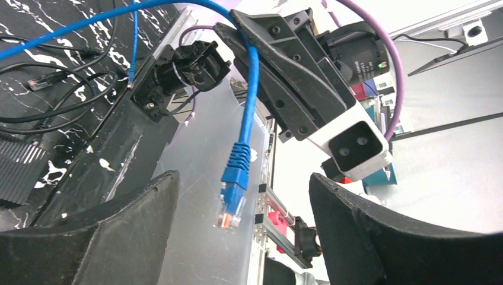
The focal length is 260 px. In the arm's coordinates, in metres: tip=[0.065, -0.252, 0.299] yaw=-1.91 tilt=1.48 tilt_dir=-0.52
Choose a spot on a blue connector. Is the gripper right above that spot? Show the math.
Blue connector: pixel (236, 172)
Spot straight below the gripper: (3, 223)
Gap right in the image ≈ -0.025 m (measured parallel to the ground, though from here the point appears right of the landing spot)
Gap up in the image ≈ -0.009 m (measured parallel to the ground, though from here the point appears above the landing spot)
Image right, in the arm's axes = (cos(yaw), sin(yaw)) = (cos(-1.91), sin(-1.91)) = (-0.333, -0.943)
Image up, in the arm's axes = (-sin(yaw), cos(yaw)) = (0.943, -0.333)
Move = gap right · image right + gap up · image up = -0.025 · (-0.333, -0.943) + (-0.009) · (0.943, -0.333) = (0.000, 0.027) m
New position = tip + move = (0.065, -0.252) + (0.000, 0.027) = (0.065, -0.225) m
Length of the move = √(0.000² + 0.027²) = 0.027 m
Lined up (within 0.02 m)? 0.027 ≥ 0.02, so no
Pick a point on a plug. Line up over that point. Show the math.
Plug: pixel (39, 83)
Spot straight below the gripper: (3, 223)
Gap right in the image ≈ -0.028 m (measured parallel to the ground, though from here the point appears right of the landing spot)
Gap up in the image ≈ 0.169 m
Image right, in the arm's axes = (cos(yaw), sin(yaw)) = (cos(-1.91), sin(-1.91)) = (-0.333, -0.943)
Image up, in the arm's axes = (-sin(yaw), cos(yaw)) = (0.943, -0.333)
Move = gap right · image right + gap up · image up = -0.028 · (-0.333, -0.943) + 0.169 · (0.943, -0.333) = (0.169, -0.030) m
New position = tip + move = (0.065, -0.252) + (0.169, -0.030) = (0.234, -0.282) m
Length of the move = √(0.169² + (-0.030)²) = 0.172 m
Already lined up (within 0.02 m)? 0.172 ≥ 0.02, so no
